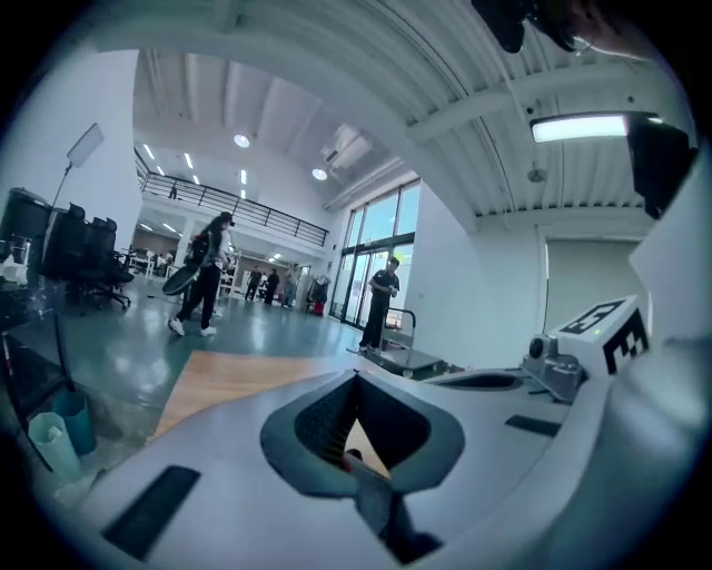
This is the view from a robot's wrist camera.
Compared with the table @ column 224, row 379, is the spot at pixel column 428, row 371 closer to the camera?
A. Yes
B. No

B

